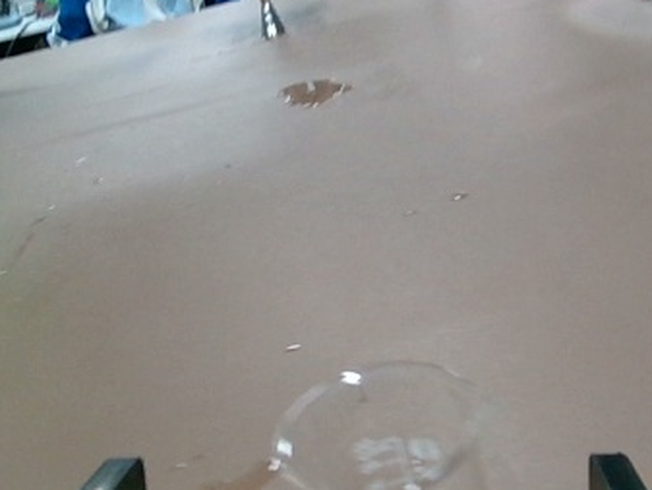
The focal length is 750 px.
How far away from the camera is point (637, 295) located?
0.301m

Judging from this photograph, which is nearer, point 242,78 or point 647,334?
point 647,334

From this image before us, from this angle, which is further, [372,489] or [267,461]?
[267,461]

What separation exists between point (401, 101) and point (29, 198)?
326mm

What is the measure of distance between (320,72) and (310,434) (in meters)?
0.614

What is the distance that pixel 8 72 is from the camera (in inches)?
61.36

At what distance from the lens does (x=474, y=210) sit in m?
0.416

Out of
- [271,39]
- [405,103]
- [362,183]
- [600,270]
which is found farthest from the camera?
[271,39]

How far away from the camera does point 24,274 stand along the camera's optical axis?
1.663 ft

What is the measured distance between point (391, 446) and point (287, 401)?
56 millimetres

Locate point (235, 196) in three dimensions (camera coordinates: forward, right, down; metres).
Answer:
(0.539, -0.062, -0.035)

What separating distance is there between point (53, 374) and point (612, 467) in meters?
0.301

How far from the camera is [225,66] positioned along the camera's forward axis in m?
1.019

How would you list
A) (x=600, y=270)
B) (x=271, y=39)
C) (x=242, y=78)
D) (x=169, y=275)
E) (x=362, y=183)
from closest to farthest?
1. (x=600, y=270)
2. (x=169, y=275)
3. (x=362, y=183)
4. (x=242, y=78)
5. (x=271, y=39)

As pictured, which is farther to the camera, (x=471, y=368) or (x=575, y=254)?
(x=575, y=254)

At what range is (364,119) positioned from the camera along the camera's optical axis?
0.628 metres

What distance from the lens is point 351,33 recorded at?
1.011m

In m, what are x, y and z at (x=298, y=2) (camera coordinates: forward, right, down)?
(1.465, -0.052, -0.478)

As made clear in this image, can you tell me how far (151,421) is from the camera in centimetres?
32.0

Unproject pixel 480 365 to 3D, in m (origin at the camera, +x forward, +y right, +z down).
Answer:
(0.290, 0.061, 0.047)

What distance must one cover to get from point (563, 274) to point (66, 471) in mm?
220

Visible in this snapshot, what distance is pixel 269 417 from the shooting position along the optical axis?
30.0 cm
